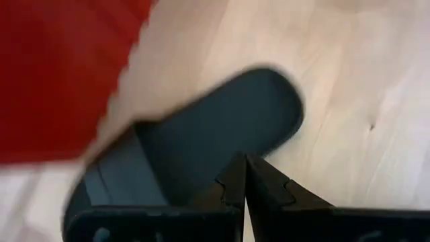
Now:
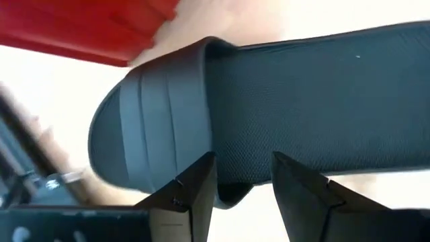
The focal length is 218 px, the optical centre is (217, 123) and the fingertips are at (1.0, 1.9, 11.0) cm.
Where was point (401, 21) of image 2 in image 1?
[240, 74]
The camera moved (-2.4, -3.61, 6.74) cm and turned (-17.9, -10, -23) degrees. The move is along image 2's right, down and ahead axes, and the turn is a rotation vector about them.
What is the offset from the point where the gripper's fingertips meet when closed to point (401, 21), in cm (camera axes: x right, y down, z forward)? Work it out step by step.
Same point in image 1: (240, 74)
Lens distortion: small
With the camera's turn undone = (240, 74) rotated by (17.9, 10, 23) degrees = (320, 16)
Shift in x = 320 - 401 = -81 px
Pixels from centre = 320 - 217 = 103 px
Depth = (focal length * move right - pixels from centre * move ahead) / shift = (218 * (-2.4) - 103 * 6.74) / (-81) = (-523.2 - 694.22) / (-81) = -1217.42 / (-81) = 15.0 cm
Right of the camera: about 12.8 cm
Down from the camera: about -7.1 cm
From the fingertips = (right, down, depth) - fingertips = (12.8, -7.1, 15.0) - (1.0, 1.9, 11.0) = (11.8, -9.0, 4.0) cm
Between the fingers? no
